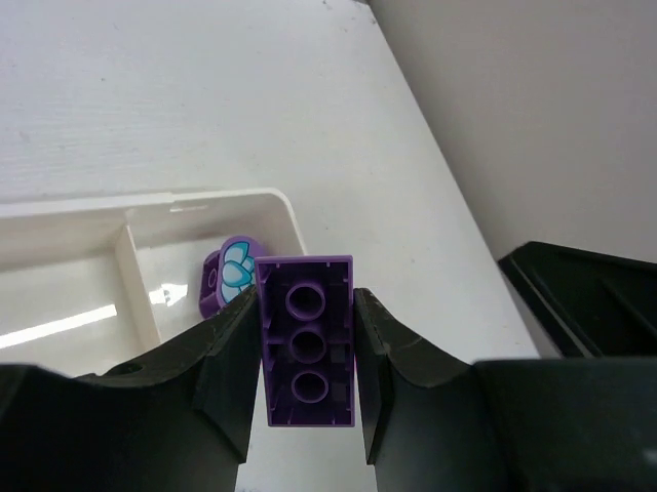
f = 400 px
* **distance camera to the spot at 457,319:** 47.9 centimeters
* **camera-nearest of the spot at 38,258 and the spot at 21,82:** The spot at 38,258
* **camera range to the spot at 117,25:** 32.7 centimeters
